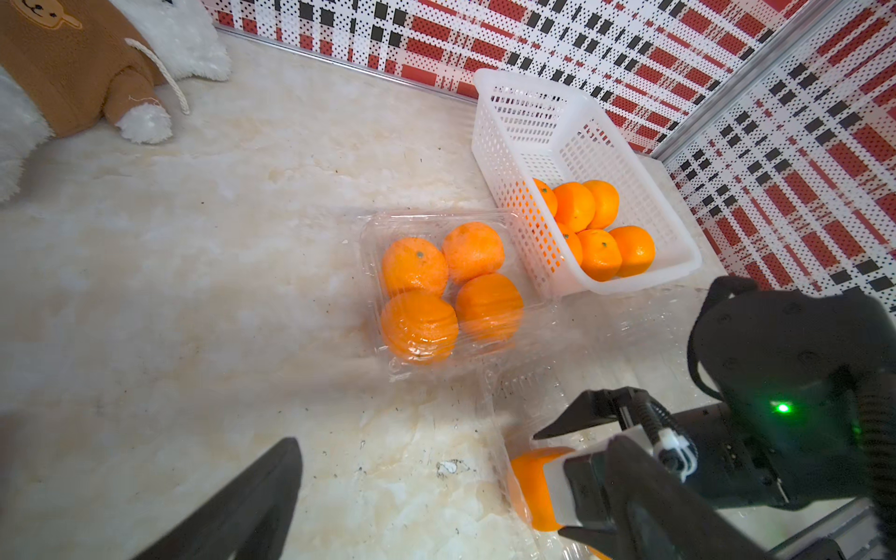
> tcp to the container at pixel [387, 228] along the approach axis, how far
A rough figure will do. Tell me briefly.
Something like 0.31 m.
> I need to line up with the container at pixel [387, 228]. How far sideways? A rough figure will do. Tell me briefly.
Probably 0.08 m to the left.
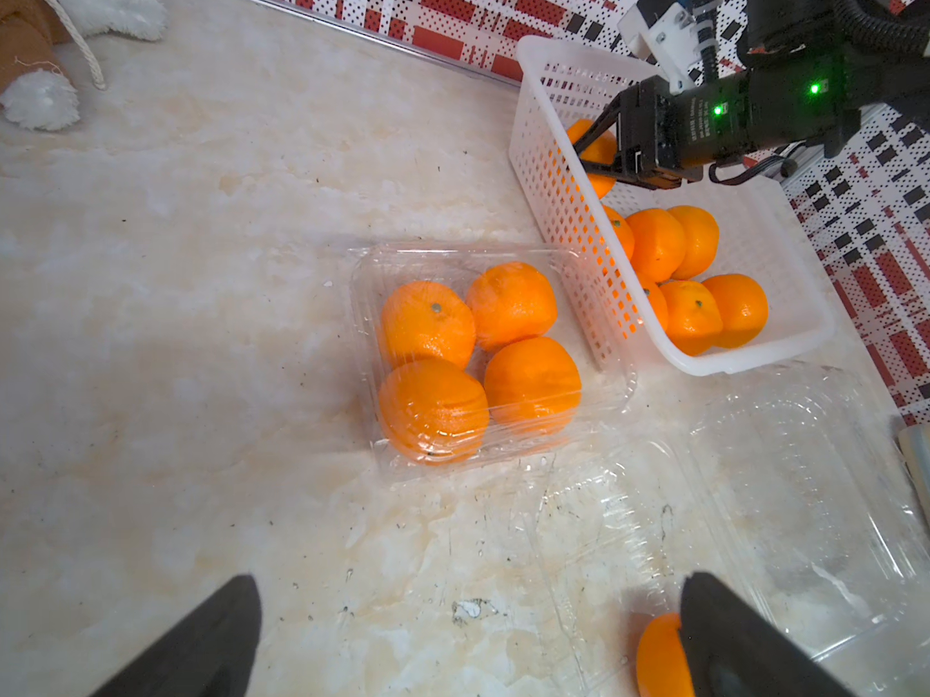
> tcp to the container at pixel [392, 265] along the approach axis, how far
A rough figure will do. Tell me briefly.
Something like 0.31 m.
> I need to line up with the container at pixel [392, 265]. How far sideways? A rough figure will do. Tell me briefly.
Probably 0.07 m to the left.
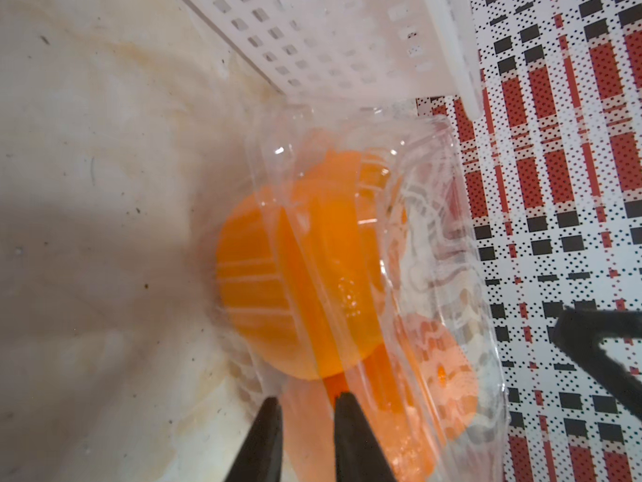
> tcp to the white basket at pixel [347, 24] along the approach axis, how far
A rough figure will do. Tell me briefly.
Something like 0.09 m.
